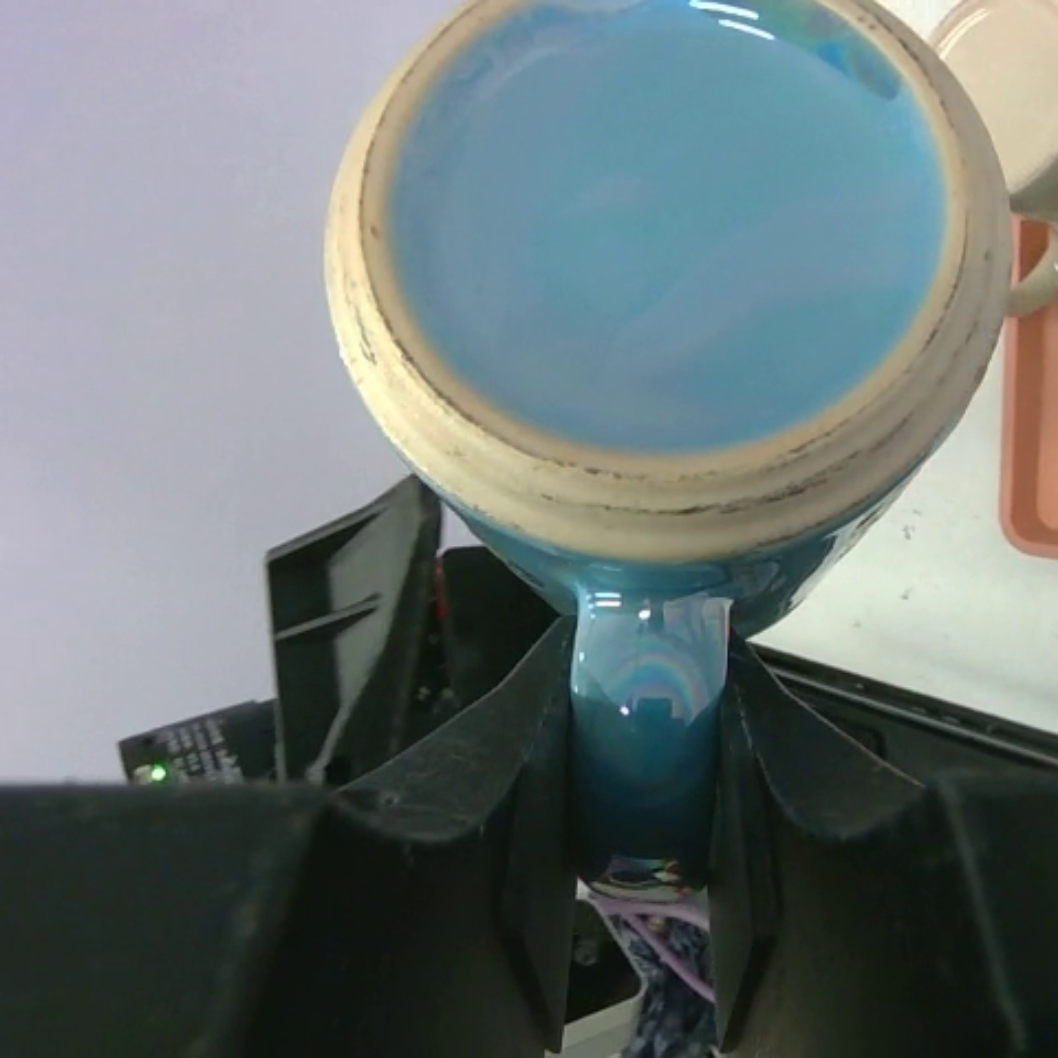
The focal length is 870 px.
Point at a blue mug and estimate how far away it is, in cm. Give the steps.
Pixel: (673, 254)
Opposite edges: (328, 222), (871, 520)
Apparent span = sqrt((871 - 328)^2 + (520 - 222)^2) = 619 px
True span: about 7.3 cm
Distance from the camera = focal length * true span / apparent span = 870 * 7.3 / 619 = 10.3 cm
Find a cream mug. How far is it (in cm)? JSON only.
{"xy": [1050, 67], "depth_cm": 28.9}
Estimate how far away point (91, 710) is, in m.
0.654
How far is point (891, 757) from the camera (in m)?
0.602
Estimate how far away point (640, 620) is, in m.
0.104
